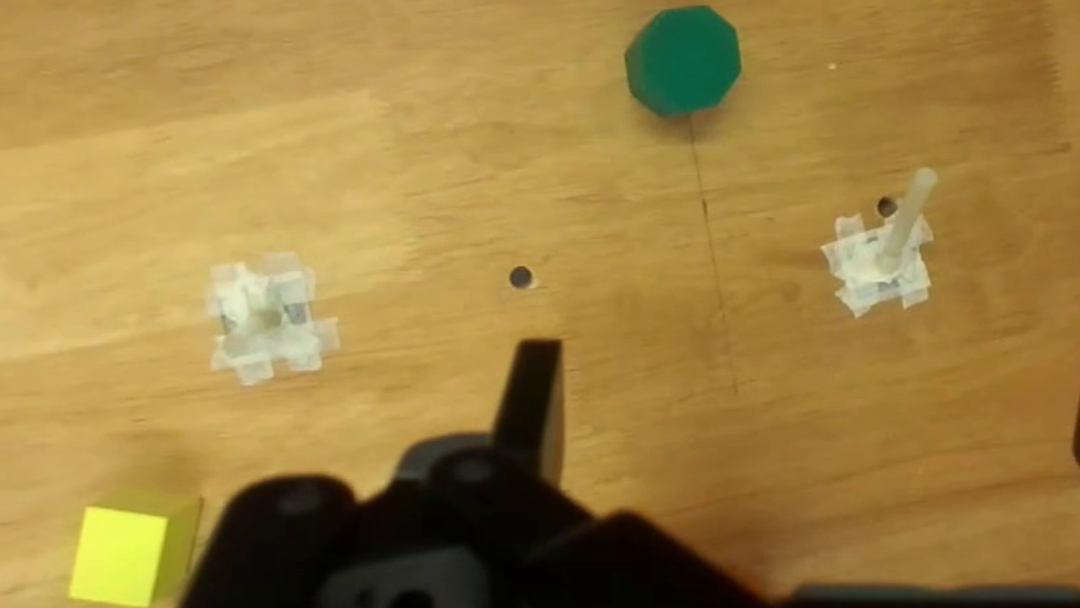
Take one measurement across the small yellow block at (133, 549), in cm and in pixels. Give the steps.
True size ≈ 3.9 cm
Edges: (123, 604), (145, 493)
Size in the image = √((145 − 123)² + (604 − 493)²) = 113 px
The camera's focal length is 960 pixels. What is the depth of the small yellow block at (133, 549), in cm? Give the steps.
Depth = focal length × true size / size in the image = 960 × 3.9 / 113 = 33.1 cm
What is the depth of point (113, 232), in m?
0.366
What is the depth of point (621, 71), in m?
0.392
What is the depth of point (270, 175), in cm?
37.3
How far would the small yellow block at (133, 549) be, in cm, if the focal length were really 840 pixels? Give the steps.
Depth = focal length × true size / size in the image = 840 × 3.9 / 113 = 29.0 cm
